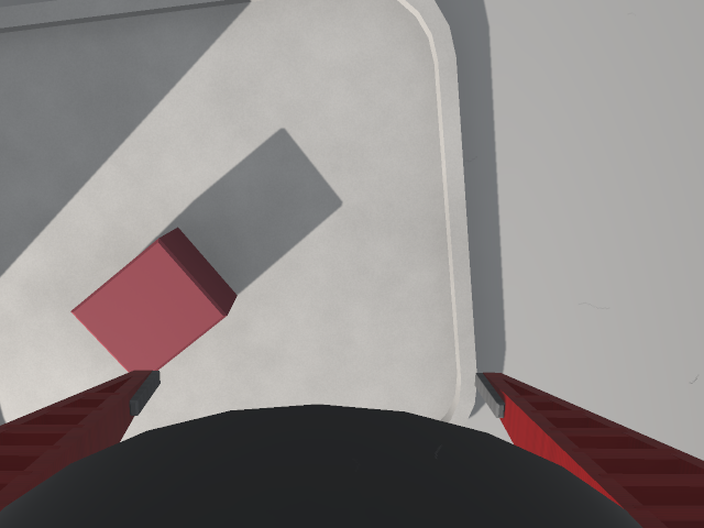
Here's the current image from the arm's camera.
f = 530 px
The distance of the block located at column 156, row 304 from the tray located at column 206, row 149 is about 7.2 cm.
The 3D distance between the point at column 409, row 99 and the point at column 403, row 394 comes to 13.9 cm.
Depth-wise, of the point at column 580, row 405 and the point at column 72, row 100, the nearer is the point at column 72, row 100.
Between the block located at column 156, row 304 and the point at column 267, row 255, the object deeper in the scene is the point at column 267, row 255.
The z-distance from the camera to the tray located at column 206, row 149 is 23.2 cm.
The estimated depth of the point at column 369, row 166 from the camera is 23.9 cm.
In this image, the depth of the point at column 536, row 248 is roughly 25.6 cm.
